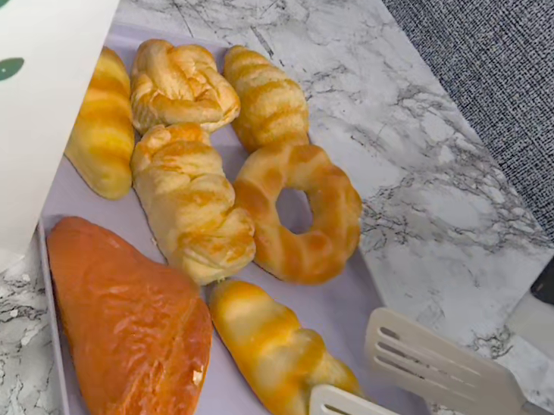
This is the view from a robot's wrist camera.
1. Need depth of the point at (246,208) from the camera.
A. 0.19 m B. 0.38 m C. 0.78 m
B
2. So how far away from us is the croissant seen at (273,353) in this picture?
A. 0.31 m B. 0.67 m
A
3. Guess how far the point at (400,228) is from the lens.
A. 0.75 m B. 1.07 m C. 0.53 m D. 1.51 m
C
4. Is the point at (331,57) at a shallower depth than the point at (218,241)?
A. No B. Yes
A
5. What distance is the point at (207,406) from the camera at?
A. 0.30 m B. 0.15 m
A
6. Checking: how far is the point at (412,49) from my camera right now?
A. 0.39 m B. 0.78 m
B
